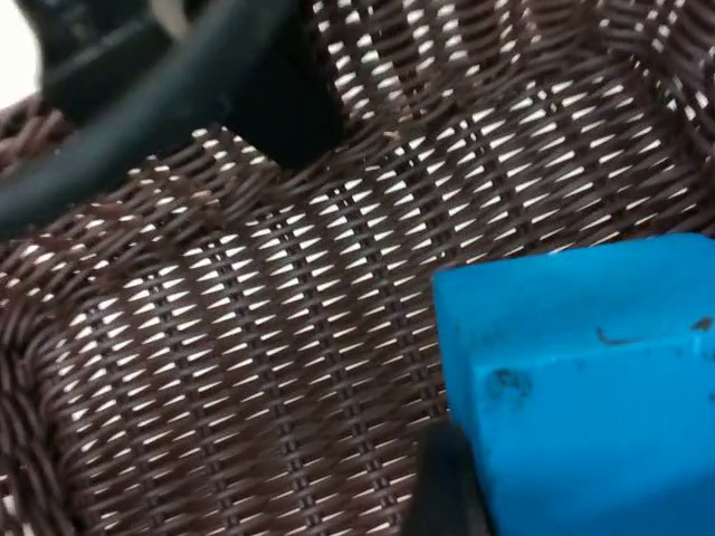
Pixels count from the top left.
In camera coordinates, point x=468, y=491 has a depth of 0.091m.
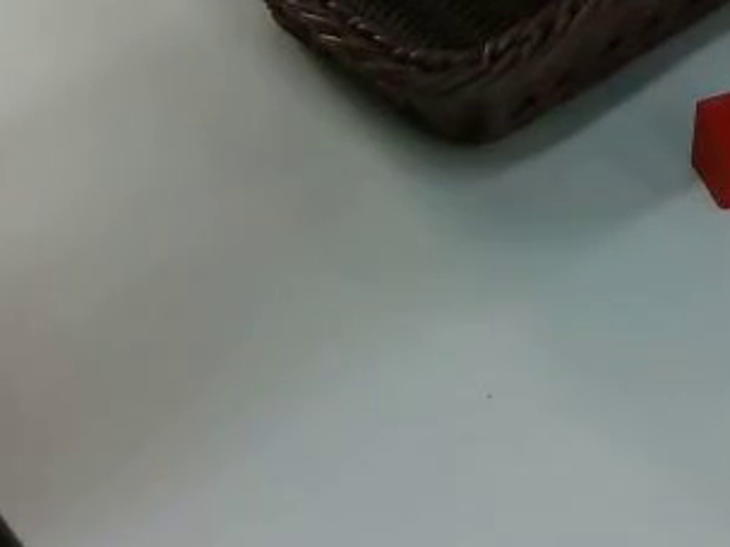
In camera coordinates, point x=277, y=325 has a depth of 0.515m.
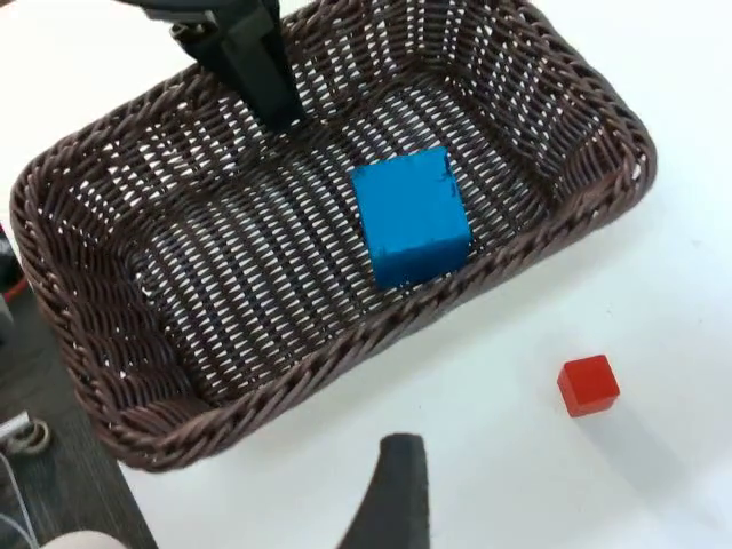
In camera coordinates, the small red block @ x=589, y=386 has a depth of 0.447m.
